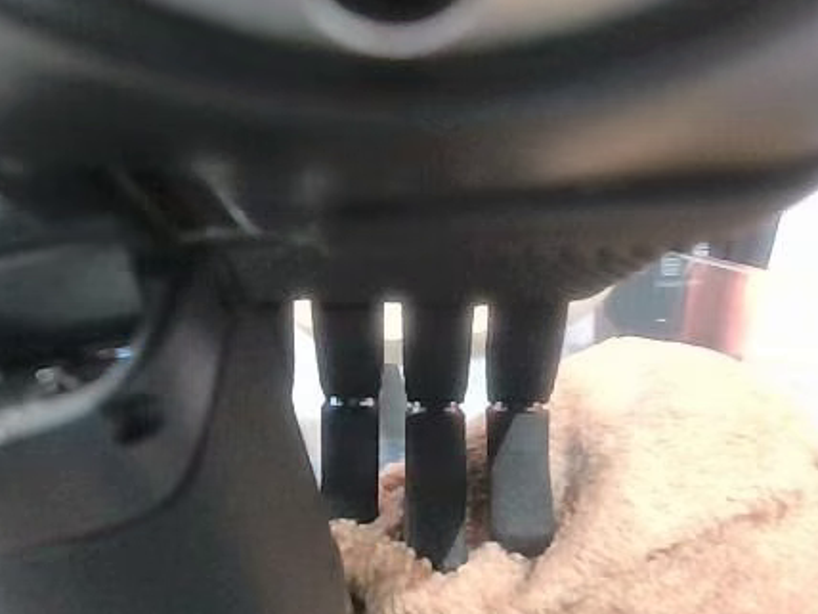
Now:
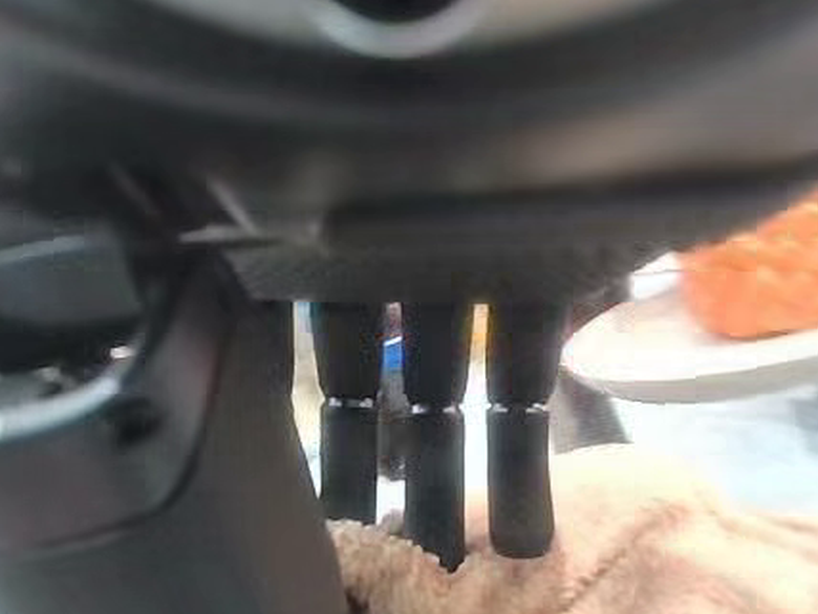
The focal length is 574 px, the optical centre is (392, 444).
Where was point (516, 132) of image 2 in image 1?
on the gripper
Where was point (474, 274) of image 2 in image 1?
on the gripper
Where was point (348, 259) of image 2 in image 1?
on the gripper
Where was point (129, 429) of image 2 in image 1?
on the gripper
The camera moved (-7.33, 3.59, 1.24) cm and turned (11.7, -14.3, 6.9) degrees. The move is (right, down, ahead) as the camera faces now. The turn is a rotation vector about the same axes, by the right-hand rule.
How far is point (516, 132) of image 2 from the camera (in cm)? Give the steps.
In image 1: it moves with the camera, so can't triangulate
Depth ≈ 4.6 cm
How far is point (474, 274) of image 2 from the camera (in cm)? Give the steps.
In image 1: it moves with the camera, so can't triangulate
Depth ≈ 6.8 cm
